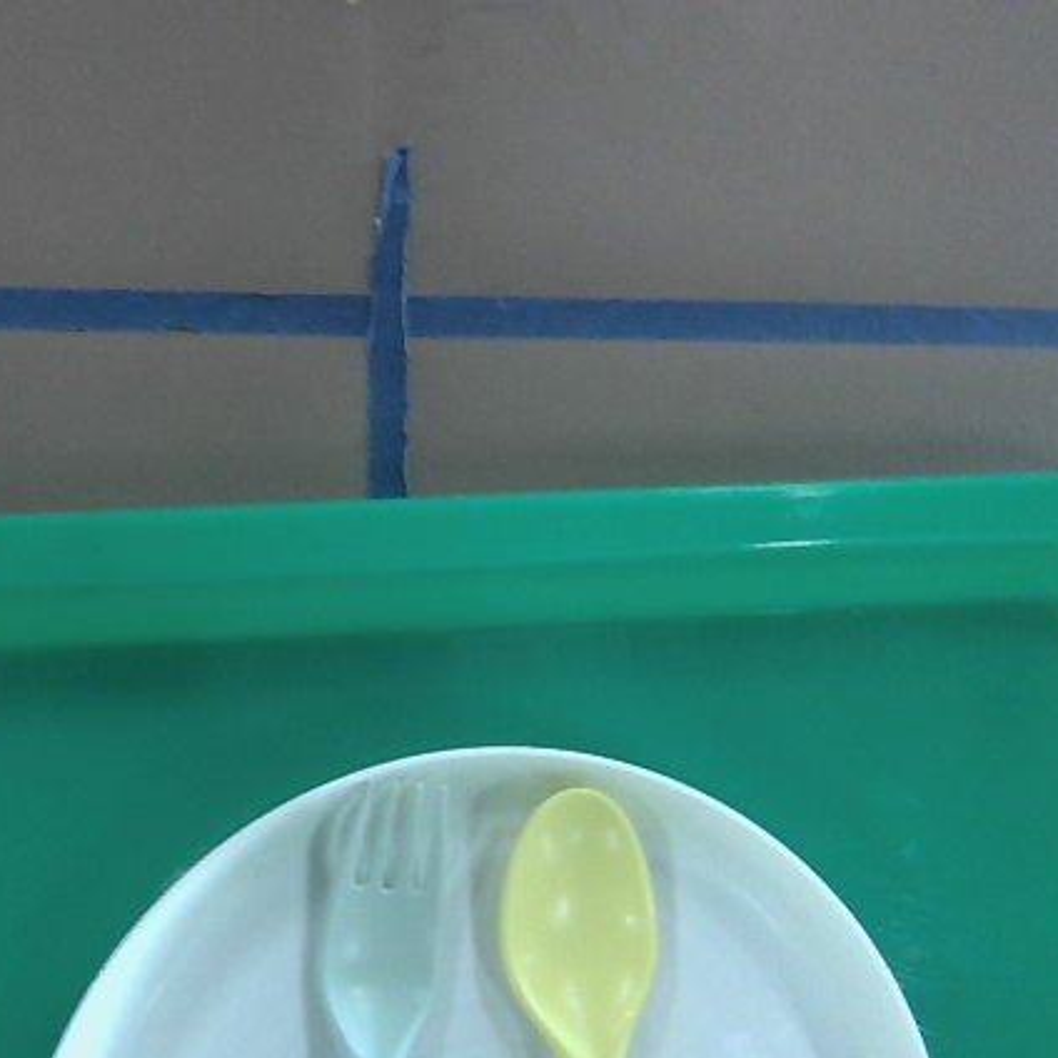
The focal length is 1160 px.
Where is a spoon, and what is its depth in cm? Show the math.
Pixel: (580, 949)
Endpoints: (515, 993), (650, 993)
Span in the image = 650 - 515 = 135 px
Physical span ≈ 2.8 cm
Distance = focal length × physical span / span in the image = 1160 × 2.8 / 135 = 24.1 cm
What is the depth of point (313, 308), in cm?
26.5
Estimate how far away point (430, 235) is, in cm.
26.9
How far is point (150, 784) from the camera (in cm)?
24.6
